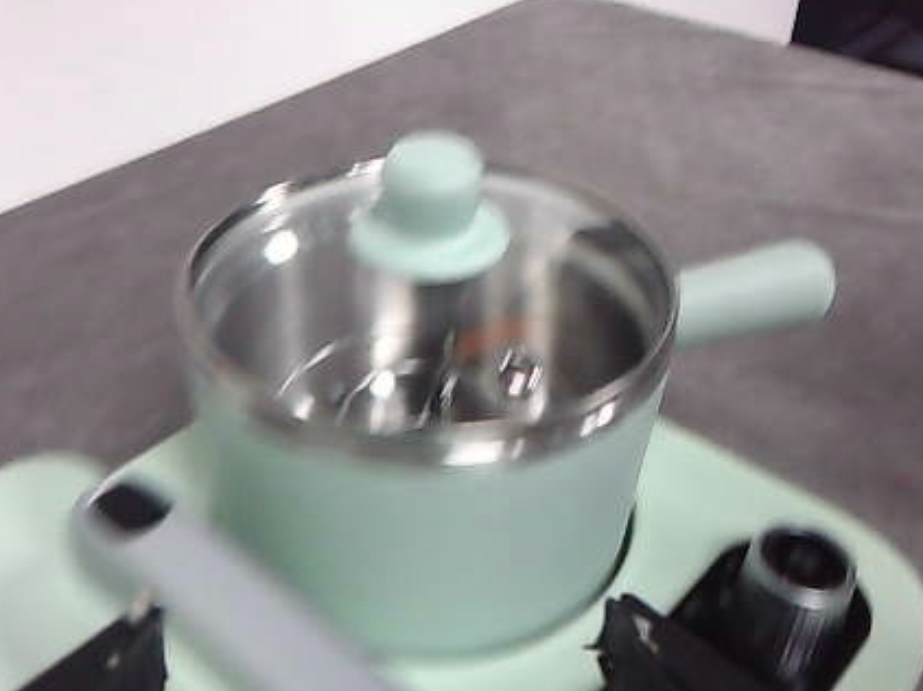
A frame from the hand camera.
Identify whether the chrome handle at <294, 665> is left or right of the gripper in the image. Left!
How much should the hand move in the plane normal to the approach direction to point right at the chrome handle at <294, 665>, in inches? You'd move 1 in to the left and 3 in down.
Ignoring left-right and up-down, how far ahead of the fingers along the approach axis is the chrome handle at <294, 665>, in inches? The chrome handle at <294, 665> is 4 in ahead.
